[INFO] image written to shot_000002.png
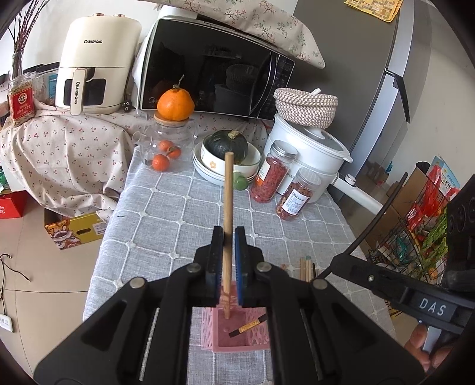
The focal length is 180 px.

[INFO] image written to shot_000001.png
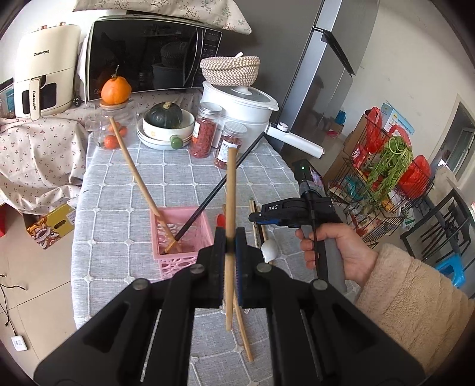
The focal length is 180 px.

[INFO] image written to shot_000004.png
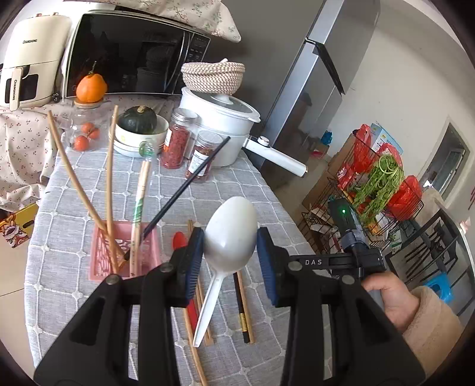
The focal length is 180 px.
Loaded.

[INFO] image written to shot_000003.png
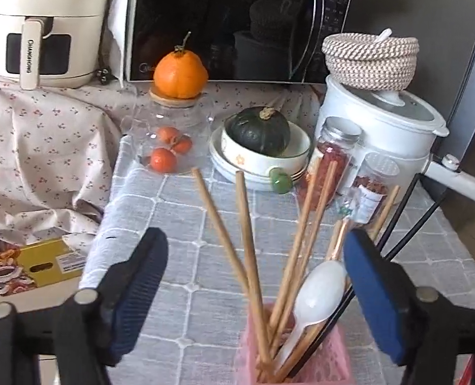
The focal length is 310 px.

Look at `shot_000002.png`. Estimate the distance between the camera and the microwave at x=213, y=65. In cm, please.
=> 40.4 cm.
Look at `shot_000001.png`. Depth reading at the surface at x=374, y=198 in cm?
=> 43.0 cm.
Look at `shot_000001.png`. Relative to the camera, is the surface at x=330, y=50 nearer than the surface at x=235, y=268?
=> No.
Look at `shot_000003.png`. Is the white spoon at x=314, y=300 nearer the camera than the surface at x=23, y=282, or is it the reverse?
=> The white spoon at x=314, y=300.
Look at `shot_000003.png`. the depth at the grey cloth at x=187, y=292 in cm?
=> 34.5 cm.
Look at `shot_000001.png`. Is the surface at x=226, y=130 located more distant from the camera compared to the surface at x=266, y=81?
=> No.
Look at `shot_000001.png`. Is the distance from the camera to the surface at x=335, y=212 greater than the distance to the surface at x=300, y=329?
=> Yes.
